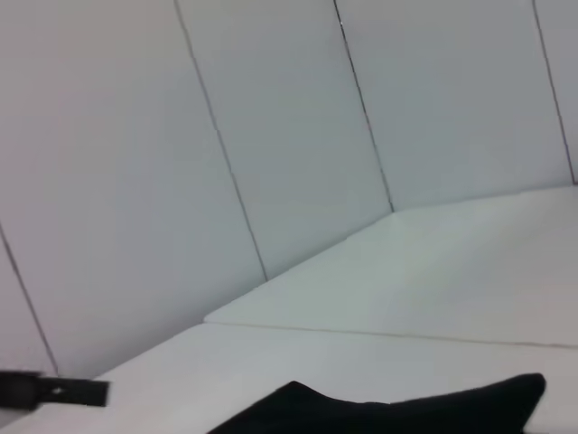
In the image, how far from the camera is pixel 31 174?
2.723 ft

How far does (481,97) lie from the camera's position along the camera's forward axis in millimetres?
1076

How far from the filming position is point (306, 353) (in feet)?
2.073

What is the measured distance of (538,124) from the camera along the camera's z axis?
3.351 feet

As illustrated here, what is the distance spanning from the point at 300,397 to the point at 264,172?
0.625 metres

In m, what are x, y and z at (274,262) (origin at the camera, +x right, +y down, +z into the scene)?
(-0.040, 0.088, 1.082)

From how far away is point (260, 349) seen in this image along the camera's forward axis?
695 millimetres

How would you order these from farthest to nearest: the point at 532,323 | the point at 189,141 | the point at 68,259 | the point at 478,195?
1. the point at 478,195
2. the point at 189,141
3. the point at 68,259
4. the point at 532,323

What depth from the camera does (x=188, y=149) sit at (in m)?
0.986

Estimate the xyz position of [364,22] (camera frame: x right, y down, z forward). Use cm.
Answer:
(15.2, -42.5, 119.4)

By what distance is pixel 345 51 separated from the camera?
4.060 ft

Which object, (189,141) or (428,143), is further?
(428,143)

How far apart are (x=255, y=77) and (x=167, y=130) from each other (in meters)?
0.226

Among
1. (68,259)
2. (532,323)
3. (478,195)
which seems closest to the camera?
(532,323)

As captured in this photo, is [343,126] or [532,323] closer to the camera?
[532,323]

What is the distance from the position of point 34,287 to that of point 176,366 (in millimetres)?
261

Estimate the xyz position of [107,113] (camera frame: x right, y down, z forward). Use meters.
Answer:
(-0.307, -0.172, 0.903)

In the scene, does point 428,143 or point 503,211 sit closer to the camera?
point 503,211

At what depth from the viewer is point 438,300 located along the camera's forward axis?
662 mm

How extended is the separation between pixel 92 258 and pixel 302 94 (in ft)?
1.785

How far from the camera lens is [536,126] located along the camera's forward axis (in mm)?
1025

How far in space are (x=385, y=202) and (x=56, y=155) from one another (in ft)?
2.384

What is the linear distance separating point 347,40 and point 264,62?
0.242m
